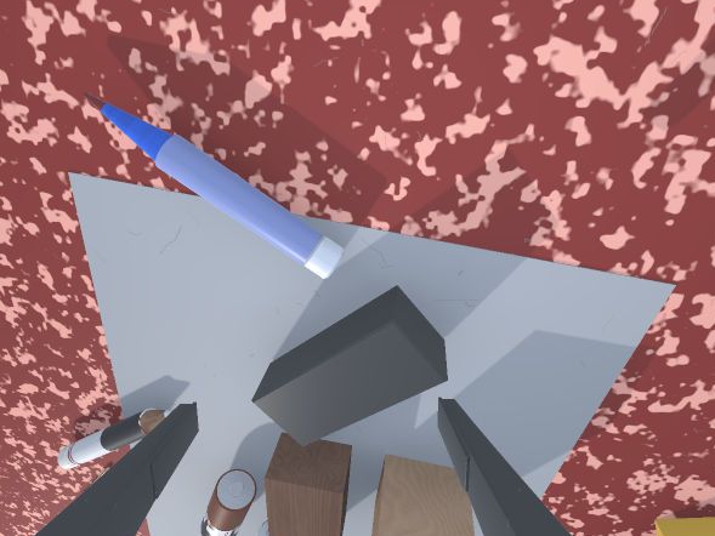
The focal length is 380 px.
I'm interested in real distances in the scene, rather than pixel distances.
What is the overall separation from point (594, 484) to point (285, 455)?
169 mm

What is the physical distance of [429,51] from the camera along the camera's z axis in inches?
5.01

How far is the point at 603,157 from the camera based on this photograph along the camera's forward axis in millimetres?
135

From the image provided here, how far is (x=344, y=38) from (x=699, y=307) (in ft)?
0.564

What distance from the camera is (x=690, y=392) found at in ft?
0.577

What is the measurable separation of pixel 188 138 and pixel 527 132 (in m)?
0.130

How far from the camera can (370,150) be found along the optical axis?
0.477 feet

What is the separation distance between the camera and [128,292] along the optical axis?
0.646ft

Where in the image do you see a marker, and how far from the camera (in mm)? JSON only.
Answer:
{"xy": [228, 192], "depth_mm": 146}

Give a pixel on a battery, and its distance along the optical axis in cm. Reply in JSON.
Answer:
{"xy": [228, 507], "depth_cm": 23.4}

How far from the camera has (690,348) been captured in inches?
6.52

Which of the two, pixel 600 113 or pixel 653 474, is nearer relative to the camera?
pixel 600 113

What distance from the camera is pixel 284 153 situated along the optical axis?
15.1cm

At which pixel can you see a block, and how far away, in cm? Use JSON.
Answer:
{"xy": [353, 369], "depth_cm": 16.1}

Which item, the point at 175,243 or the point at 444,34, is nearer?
the point at 444,34

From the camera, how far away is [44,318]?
21.6 cm

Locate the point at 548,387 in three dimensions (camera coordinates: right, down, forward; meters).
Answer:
(0.090, 0.057, 0.186)

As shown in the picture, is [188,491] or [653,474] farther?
[188,491]

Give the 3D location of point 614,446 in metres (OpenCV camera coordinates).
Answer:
(0.129, 0.090, 0.198)

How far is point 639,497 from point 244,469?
9.10 inches
